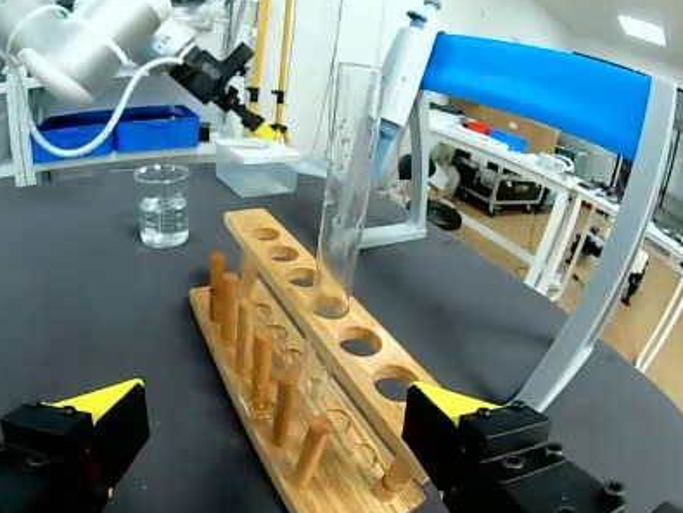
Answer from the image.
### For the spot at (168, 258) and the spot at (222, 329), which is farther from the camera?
Of the two, the spot at (168, 258) and the spot at (222, 329), the farther is the spot at (168, 258).

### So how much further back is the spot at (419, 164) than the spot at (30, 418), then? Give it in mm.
The range offset of the spot at (419, 164) beyond the spot at (30, 418) is 398 millimetres.

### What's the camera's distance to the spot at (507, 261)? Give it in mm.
The z-distance from the camera to the spot at (507, 261) is 2396 millimetres.

